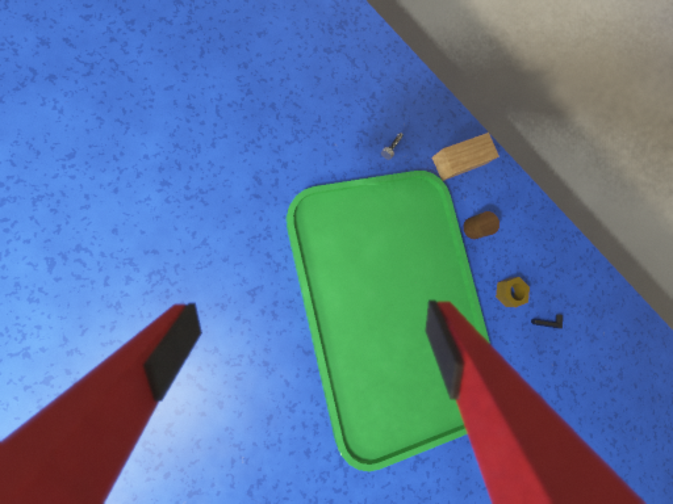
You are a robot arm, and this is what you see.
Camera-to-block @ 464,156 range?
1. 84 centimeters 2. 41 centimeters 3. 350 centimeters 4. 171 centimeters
2

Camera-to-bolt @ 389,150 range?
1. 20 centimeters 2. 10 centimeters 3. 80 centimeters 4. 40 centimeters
4

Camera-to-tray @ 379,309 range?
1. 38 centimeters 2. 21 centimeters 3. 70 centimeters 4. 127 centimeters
1

